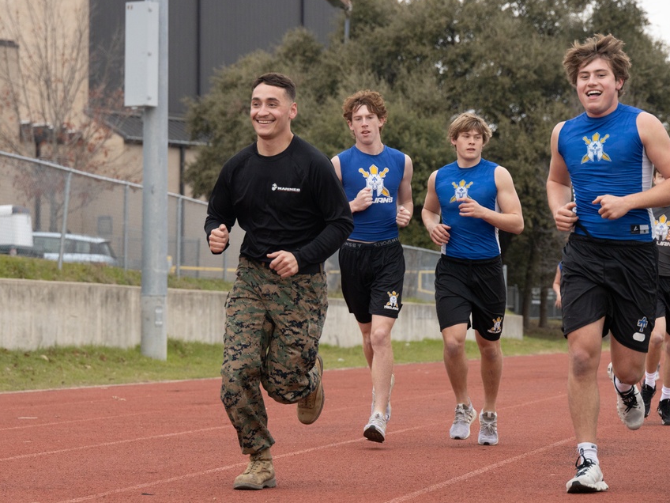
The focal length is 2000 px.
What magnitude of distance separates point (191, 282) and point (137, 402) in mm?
18494

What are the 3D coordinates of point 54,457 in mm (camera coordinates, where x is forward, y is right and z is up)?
(12801, -1792, -1317)

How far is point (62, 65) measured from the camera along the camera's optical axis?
5822 cm

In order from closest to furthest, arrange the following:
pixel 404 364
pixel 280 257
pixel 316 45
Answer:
pixel 280 257 → pixel 404 364 → pixel 316 45

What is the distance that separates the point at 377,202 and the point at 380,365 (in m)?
1.27

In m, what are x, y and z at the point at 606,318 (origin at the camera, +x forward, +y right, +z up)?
(10.64, 1.44, -0.36)

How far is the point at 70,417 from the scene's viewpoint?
17555mm

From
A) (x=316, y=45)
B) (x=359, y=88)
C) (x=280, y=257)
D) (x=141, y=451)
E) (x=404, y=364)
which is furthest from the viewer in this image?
(x=316, y=45)

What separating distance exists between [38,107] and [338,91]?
1524 centimetres

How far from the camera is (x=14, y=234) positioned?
29.3 metres

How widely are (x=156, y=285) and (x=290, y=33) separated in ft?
162

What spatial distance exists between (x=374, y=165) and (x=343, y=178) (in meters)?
0.26

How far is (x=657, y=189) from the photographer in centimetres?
1010

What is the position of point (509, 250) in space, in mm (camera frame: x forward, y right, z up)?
(76381, 6655, 45)

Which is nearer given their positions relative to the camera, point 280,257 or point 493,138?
point 280,257

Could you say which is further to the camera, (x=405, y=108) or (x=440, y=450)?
(x=405, y=108)

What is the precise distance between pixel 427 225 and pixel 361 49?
59.3m

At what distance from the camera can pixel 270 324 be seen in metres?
10.6

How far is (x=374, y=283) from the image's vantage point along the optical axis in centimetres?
1467

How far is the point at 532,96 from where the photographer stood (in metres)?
70.7

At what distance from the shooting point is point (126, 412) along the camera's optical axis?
732 inches

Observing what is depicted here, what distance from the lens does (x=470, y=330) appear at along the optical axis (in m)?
55.9

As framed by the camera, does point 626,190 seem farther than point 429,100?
No
